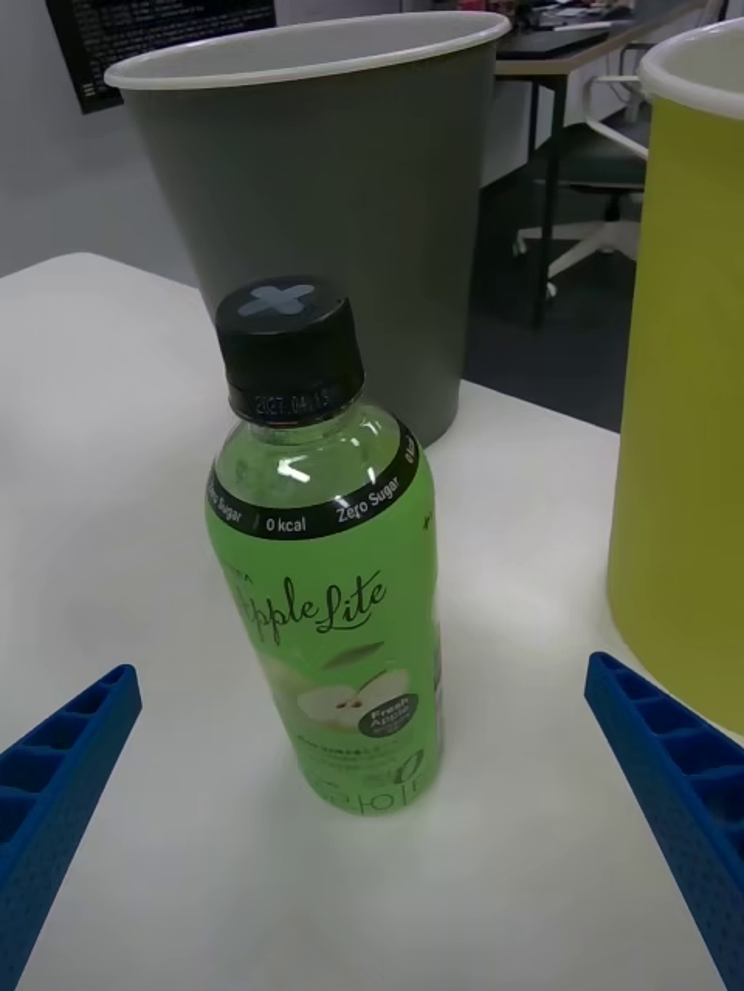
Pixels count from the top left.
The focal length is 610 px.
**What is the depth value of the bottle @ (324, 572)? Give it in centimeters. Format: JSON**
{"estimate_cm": 14.4}

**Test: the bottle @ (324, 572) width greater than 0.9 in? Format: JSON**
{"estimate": true}

